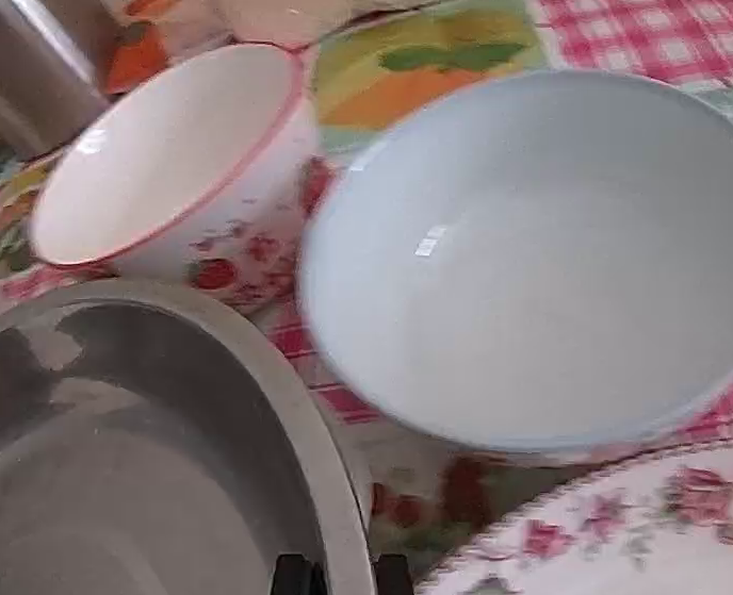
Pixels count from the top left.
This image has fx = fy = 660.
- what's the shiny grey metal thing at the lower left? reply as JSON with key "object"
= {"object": "metal pan or basin"}
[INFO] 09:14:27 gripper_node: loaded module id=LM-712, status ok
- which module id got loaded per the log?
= LM-712
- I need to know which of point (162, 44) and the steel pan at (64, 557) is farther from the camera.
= point (162, 44)
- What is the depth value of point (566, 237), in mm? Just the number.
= 173
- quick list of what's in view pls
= two bowls, metal pan, floral plate, patterned tablecloth, gripper tips
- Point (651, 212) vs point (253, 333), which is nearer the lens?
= point (253, 333)
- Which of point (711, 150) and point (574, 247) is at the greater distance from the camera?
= point (574, 247)
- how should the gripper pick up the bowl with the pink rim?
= Pinch it gently by the rim and lift slowly so it doesn't slip or chip.
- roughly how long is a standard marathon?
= about 42.2 km
